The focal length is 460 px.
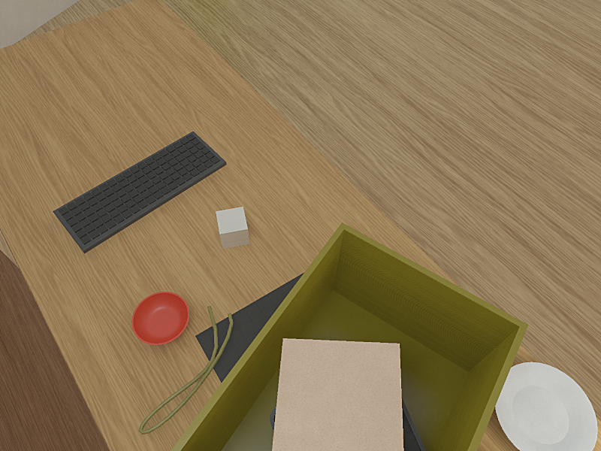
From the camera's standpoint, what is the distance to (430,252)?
2023 mm

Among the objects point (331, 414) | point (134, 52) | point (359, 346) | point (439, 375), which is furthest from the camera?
point (134, 52)

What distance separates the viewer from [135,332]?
81.8 cm

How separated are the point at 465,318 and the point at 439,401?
0.183 m

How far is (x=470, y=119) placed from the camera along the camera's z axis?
249.0 cm

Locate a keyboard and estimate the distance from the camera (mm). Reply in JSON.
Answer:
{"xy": [137, 191], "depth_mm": 1007}

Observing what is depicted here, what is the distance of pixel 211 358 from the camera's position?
818 millimetres

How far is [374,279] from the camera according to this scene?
2.548 ft

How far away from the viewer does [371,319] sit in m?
0.868

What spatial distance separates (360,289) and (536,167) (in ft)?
6.130

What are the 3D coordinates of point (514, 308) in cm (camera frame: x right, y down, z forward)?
(87.4, 33.8, 188.5)

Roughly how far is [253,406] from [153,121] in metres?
0.729

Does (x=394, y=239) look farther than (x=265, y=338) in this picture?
Yes

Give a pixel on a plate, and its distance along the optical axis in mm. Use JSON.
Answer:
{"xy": [545, 410], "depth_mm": 784}

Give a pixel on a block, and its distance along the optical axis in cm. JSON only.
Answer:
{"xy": [233, 227], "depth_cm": 91.2}

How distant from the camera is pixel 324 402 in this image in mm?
577

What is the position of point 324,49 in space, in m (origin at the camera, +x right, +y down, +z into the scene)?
(0.147, -1.057, 2.789)

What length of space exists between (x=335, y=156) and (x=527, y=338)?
1175 mm

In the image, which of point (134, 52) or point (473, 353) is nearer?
point (473, 353)

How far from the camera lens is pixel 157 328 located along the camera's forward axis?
0.847 m
